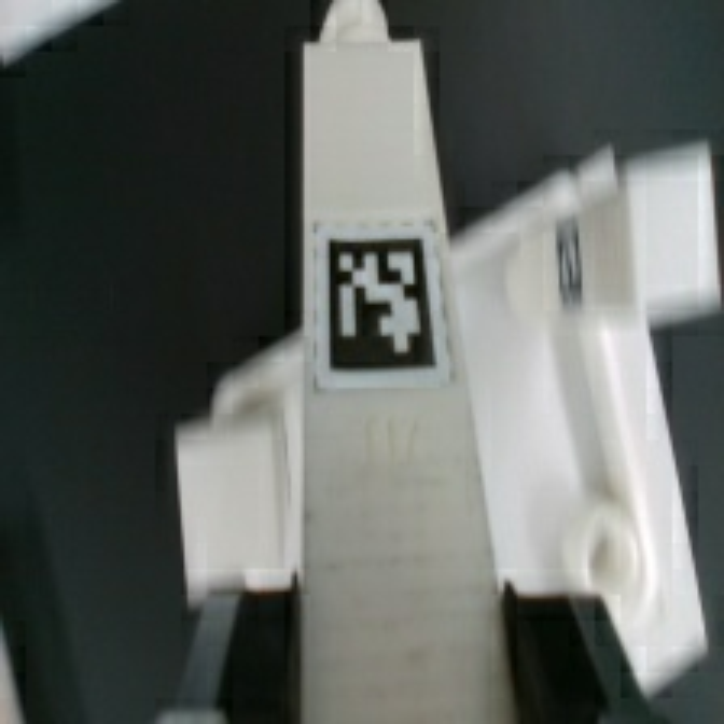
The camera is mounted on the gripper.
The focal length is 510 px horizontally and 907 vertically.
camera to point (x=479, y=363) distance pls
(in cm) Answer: 30.3
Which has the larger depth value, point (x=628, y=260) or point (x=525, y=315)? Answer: point (x=525, y=315)
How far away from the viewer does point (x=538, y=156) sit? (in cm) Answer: 30.6
